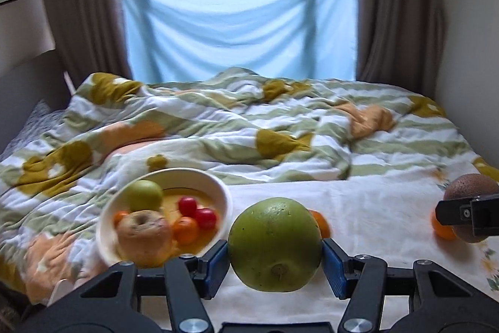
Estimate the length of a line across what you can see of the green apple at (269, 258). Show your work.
Real size: about 5.0 cm
Edge pixels: (255, 290), (296, 201)
Size in pixels = sqrt((296 - 255)^2 + (290 - 201)^2) = 98 px
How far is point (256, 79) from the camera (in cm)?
120.9
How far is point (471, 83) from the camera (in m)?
0.912
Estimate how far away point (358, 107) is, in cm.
106.1
